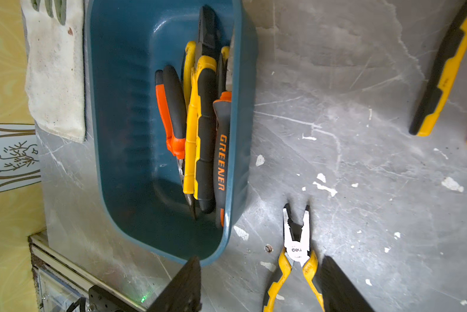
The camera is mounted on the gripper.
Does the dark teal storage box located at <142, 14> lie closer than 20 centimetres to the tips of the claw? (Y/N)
N.
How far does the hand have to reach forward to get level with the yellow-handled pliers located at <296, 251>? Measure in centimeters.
8.9 centimetres more.
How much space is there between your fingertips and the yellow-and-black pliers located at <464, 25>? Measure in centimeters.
Something like 19.6 centimetres.
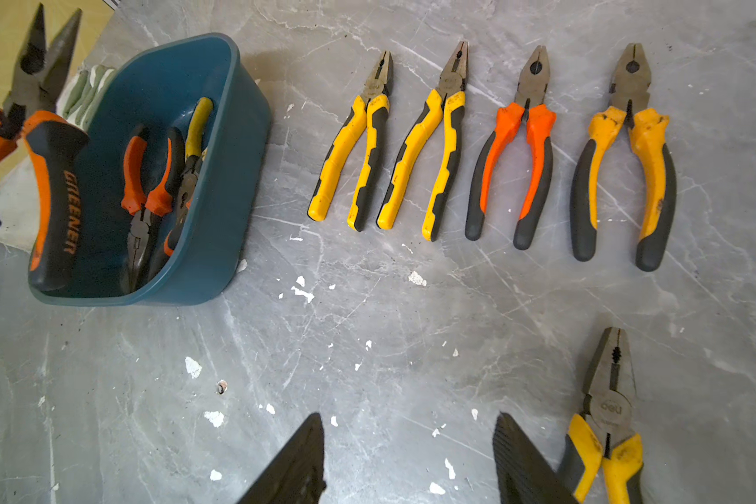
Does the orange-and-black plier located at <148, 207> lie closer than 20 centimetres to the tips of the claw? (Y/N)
N.
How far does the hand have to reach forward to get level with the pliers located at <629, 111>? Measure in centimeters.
17.6 centimetres more.
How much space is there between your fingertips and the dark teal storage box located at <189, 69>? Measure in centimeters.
Something like 39.5 centimetres.
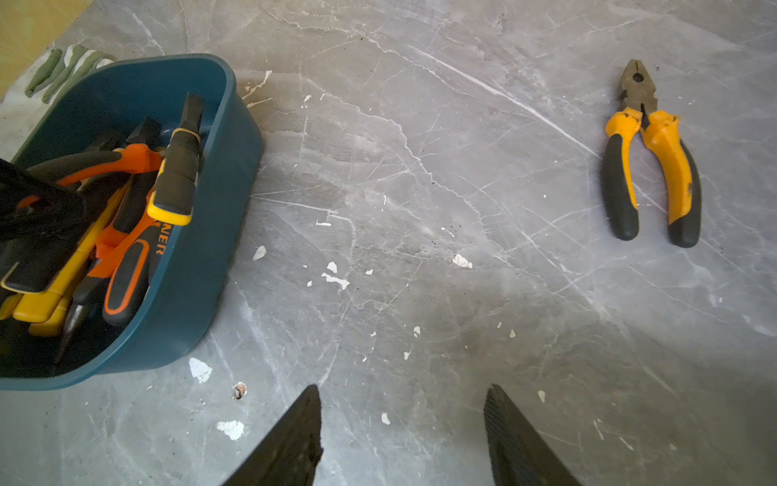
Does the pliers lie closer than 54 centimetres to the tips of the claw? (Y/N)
Y.
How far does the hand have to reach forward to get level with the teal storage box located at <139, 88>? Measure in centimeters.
22.4 centimetres more.
